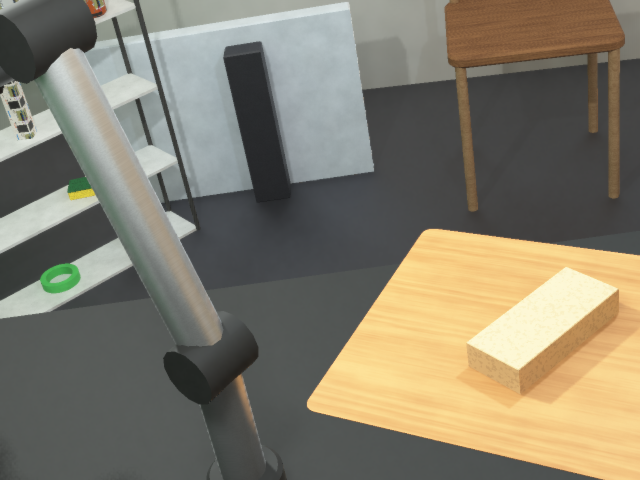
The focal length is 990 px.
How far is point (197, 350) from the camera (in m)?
0.796
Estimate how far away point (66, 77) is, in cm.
72.1
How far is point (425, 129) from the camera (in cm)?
319.1
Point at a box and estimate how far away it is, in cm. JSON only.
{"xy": [542, 329], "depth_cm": 99.5}
